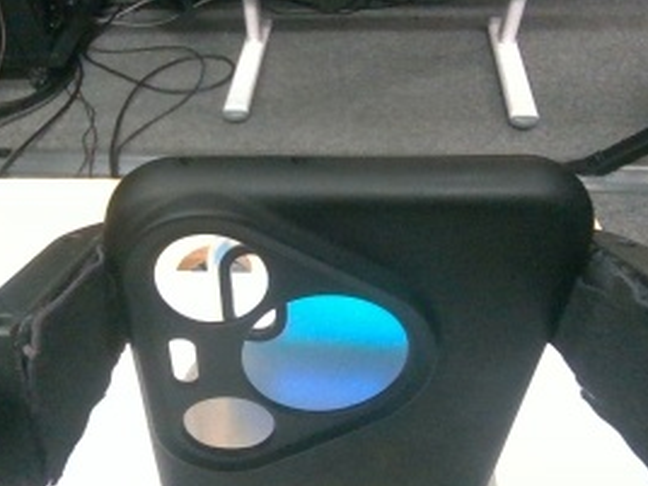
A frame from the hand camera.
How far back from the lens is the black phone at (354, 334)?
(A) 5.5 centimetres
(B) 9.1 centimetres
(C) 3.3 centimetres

(B) 9.1 centimetres

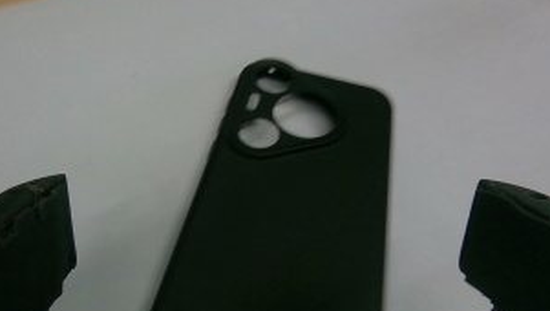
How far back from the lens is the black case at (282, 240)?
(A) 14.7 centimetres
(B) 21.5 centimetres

(A) 14.7 centimetres

